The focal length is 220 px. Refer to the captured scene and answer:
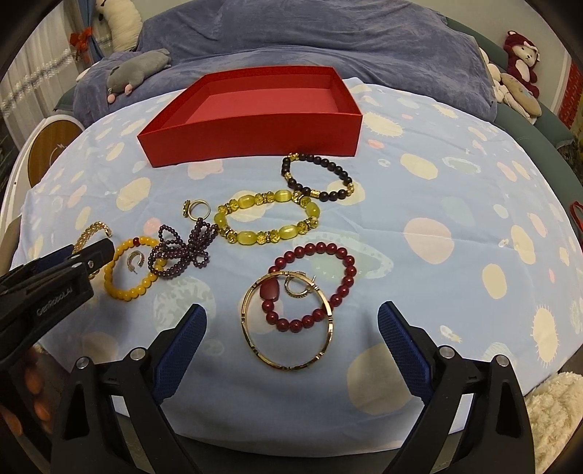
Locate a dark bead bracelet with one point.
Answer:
[317, 177]

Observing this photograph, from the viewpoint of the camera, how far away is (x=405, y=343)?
0.265 ft

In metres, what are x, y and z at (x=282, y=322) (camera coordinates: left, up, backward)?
(0.006, -0.046, -0.131)

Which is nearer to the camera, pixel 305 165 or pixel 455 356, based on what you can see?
pixel 455 356

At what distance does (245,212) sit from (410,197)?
15.0cm

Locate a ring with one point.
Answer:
(199, 210)

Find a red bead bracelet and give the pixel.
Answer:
(313,284)

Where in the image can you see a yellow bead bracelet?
(268, 219)

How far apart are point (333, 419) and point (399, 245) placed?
130 mm

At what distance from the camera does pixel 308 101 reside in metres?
0.309

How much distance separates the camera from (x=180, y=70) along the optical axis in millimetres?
747

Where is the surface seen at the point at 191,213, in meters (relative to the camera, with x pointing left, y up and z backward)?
(0.090, 0.029, -0.185)

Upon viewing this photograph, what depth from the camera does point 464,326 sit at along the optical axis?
0.122 meters

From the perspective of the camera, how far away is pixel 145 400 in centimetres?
4.4

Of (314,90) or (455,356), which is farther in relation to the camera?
(314,90)

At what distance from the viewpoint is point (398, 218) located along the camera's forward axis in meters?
0.175

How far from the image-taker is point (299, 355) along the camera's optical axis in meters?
0.123

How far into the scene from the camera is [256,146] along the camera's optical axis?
212 millimetres

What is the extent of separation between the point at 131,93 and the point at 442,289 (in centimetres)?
132.3

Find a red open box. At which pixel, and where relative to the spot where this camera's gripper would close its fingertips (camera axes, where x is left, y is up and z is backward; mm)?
(255, 140), offset (38, 140, -77)

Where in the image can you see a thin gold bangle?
(288, 325)

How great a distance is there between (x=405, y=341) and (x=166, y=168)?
274mm

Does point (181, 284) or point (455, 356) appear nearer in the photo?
point (455, 356)
